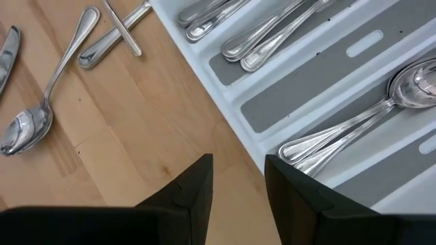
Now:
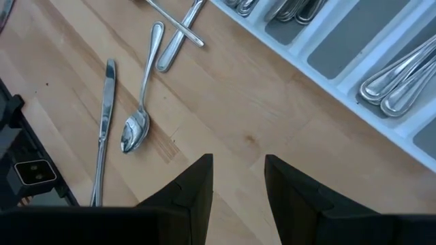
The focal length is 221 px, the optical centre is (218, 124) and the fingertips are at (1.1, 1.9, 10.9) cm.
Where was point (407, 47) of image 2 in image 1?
[324, 123]
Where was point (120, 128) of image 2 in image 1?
[6, 121]
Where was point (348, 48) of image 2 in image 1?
[280, 108]
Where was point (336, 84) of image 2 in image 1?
[261, 140]
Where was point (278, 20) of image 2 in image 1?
[224, 57]
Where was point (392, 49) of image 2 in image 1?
[312, 122]
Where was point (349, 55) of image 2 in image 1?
[279, 114]
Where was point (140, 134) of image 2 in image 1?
[34, 135]
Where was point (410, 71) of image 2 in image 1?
[321, 146]
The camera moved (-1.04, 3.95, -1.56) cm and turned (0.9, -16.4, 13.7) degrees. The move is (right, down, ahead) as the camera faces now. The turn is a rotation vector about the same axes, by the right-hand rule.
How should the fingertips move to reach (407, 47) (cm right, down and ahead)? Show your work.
In image 1: (324, 123)
Lens distortion: small
Corrected for the turn = (324, 123) rotated by (-0.9, 16.4, -13.7) degrees = (412, 88)
Shift in y = 88 - 47 = 41 px
Pixels from centre = 88 - 124 = -36 px
Depth = (focal length × move down - pixels from centre × move ahead) / shift = (221 × 3.95 - (-36) × (-1.56)) / 41 = (872.95 - 56.16) / 41 = 816.79 / 41 = 19.9 cm
Right of the camera ≈ 17.2 cm
Down from the camera ≈ -7.0 cm
From the fingertips = (right, down, depth) - fingertips = (17.2, -7.0, 19.9) - (1.1, 1.9, 10.9) = (16.1, -8.9, 9.0) cm
If I closed now, would that point be between the fingertips? no
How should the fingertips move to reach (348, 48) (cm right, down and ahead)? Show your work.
In image 1: (280, 108)
Lens distortion: small
Corrected for the turn = (280, 108) rotated by (-0.9, 16.4, -13.7) degrees = (349, 85)
Shift in y = 85 - 48 = 37 px
Pixels from centre = 85 - 124 = -39 px
Depth = (focal length × move down - pixels from centre × move ahead) / shift = (221 × 3.95 - (-39) × (-1.56)) / 37 = (872.95 - 60.84) / 37 = 812.11 / 37 = 21.9 cm
Right of the camera ≈ 13.1 cm
Down from the camera ≈ -7.6 cm
From the fingertips = (right, down, depth) - fingertips = (13.1, -7.6, 21.9) - (1.1, 1.9, 10.9) = (12.0, -9.5, 11.0) cm
If I closed now, would that point be between the fingertips? no
